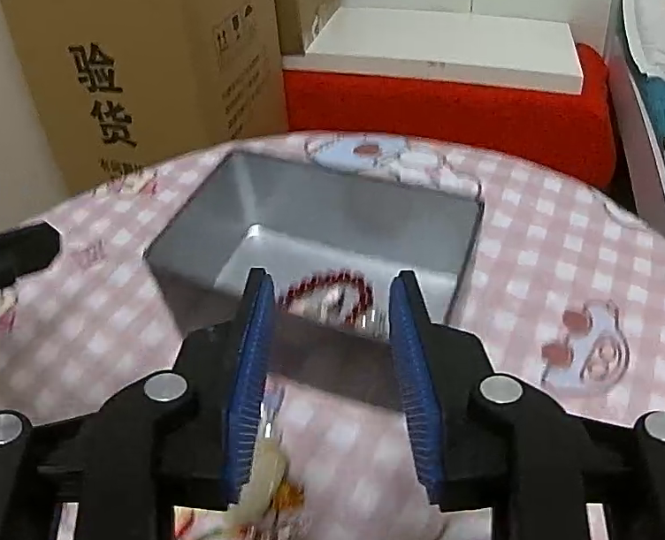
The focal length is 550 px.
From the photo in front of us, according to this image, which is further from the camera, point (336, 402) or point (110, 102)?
point (110, 102)

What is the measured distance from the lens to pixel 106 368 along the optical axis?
282 millimetres

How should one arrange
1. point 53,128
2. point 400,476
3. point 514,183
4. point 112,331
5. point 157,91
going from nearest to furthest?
1. point 400,476
2. point 112,331
3. point 514,183
4. point 157,91
5. point 53,128

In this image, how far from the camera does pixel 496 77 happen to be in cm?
107.8

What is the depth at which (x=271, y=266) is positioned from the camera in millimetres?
326

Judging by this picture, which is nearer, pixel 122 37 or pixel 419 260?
pixel 419 260

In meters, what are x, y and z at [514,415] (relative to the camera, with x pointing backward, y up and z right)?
(-0.077, -0.023, 0.026)

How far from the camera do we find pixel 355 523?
22.3 centimetres

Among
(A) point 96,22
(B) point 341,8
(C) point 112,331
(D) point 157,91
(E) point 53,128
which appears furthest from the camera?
(B) point 341,8

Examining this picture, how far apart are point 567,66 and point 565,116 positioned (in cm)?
11.9

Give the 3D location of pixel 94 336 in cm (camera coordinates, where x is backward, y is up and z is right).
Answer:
(-29.6, -4.3, -13.6)

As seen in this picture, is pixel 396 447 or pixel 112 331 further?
pixel 112 331

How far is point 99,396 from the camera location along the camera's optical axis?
0.27 meters

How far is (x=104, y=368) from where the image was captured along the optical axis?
28.2 centimetres

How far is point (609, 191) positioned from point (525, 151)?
25.0 cm

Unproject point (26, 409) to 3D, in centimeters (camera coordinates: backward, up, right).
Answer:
(-26.2, -8.5, -16.5)

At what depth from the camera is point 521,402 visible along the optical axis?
0.08 metres

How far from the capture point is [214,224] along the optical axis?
0.985 ft

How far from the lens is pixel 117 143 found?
0.98m

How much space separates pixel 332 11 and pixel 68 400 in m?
1.26

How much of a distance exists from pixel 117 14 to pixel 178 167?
53.0 cm

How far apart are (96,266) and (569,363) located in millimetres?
285

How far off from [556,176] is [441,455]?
12.94 inches
